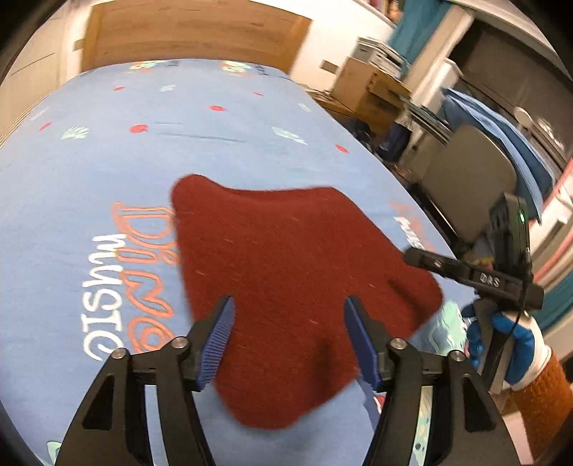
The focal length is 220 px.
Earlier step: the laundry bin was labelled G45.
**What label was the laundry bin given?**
G45

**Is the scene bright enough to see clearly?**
Yes, the scene is well lit and the main objects are clearly visible.

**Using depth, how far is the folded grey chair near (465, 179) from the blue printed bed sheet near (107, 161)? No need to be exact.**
1.16 metres

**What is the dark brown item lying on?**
The blue printed sheet

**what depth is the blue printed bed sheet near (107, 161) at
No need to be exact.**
0.28 metres

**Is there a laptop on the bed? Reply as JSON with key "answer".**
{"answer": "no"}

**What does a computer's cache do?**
It keeps frequently used data close at hand so it can be accessed faster.

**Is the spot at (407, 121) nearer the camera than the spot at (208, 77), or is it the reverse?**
the spot at (208, 77)

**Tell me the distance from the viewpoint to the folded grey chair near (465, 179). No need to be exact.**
0.68 metres

